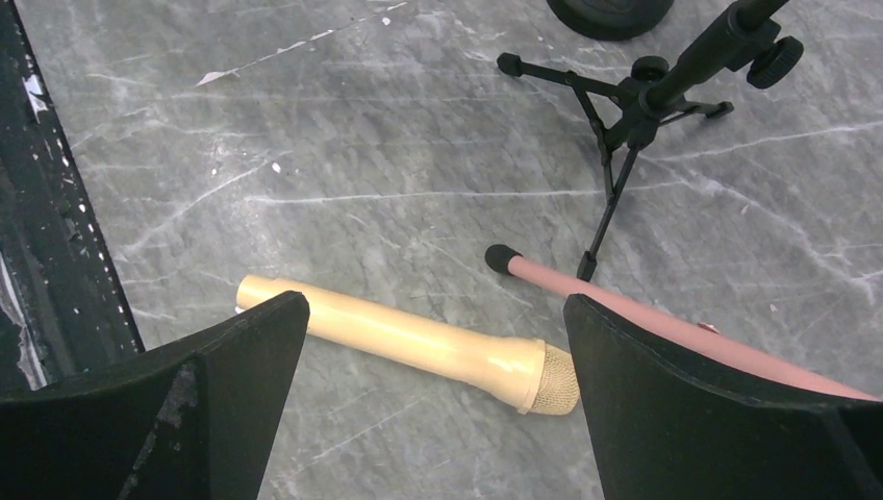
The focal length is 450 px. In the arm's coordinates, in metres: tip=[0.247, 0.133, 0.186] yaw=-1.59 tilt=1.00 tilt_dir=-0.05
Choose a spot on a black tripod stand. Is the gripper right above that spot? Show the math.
Black tripod stand: pixel (737, 42)
Spot straight below the gripper: (434, 305)
Error right in the image ≈ 0.127 m
Error up in the image ≈ 0.108 m
Image right, in the arm's axes = (cos(yaw), sin(yaw)) = (cos(-1.59), sin(-1.59)) = (-0.019, -1.000)
Image up, in the arm's axes = (-sin(yaw), cos(yaw)) = (1.000, -0.019)
Move = error right × image right + error up × image up = 0.127 × (-0.019, -1.000) + 0.108 × (1.000, -0.019) = (0.106, -0.129) m
New position = tip + move = (0.247, 0.133) + (0.106, -0.129) = (0.353, 0.004) m
Length of the move = √(0.106² + (-0.129)²) = 0.167 m
Lined up (within 0.02 m)? 0.167 ≥ 0.02, so no
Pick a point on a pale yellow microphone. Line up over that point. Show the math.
Pale yellow microphone: pixel (520, 369)
Spot straight below the gripper: (434, 305)
Error right in the image ≈ 0.054 m
Error up in the image ≈ -0.040 m
Image right, in the arm's axes = (cos(yaw), sin(yaw)) = (cos(-1.59), sin(-1.59)) = (-0.019, -1.000)
Image up, in the arm's axes = (-sin(yaw), cos(yaw)) = (1.000, -0.019)
Move = error right × image right + error up × image up = 0.054 × (-0.019, -1.000) + (-0.040) × (1.000, -0.019) = (-0.041, -0.053) m
New position = tip + move = (0.247, 0.133) + (-0.041, -0.053) = (0.206, 0.080) m
Length of the move = √((-0.041)² + (-0.053)²) = 0.067 m
Lined up to begin with (within 0.02 m)? 0.067 ≥ 0.02, so no
